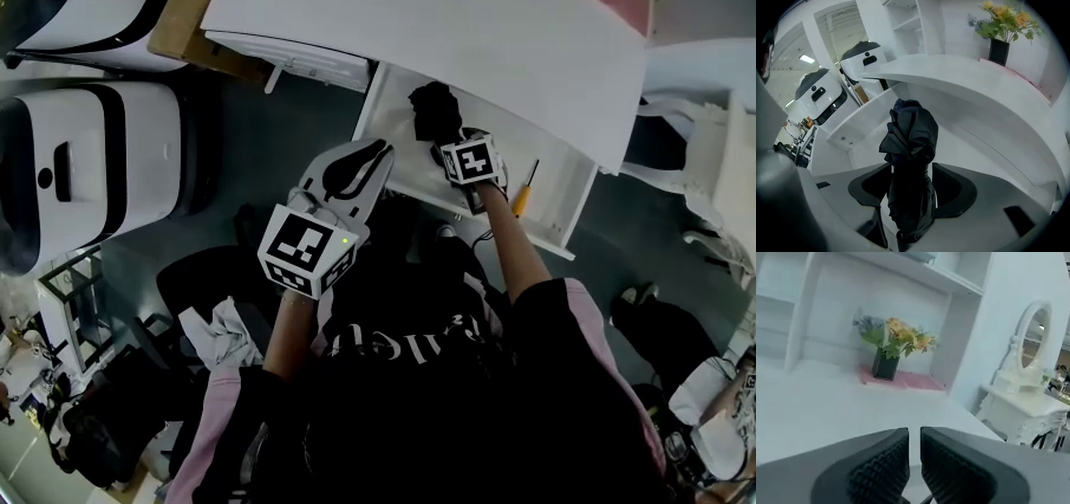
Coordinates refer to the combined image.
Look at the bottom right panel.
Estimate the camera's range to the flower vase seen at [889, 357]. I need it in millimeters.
635
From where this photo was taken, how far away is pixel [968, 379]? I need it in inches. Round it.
48
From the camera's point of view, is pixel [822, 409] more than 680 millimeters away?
No
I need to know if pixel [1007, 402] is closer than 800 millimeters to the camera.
No
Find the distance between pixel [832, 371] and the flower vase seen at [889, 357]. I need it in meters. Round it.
0.24
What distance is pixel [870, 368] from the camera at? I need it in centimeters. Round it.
79
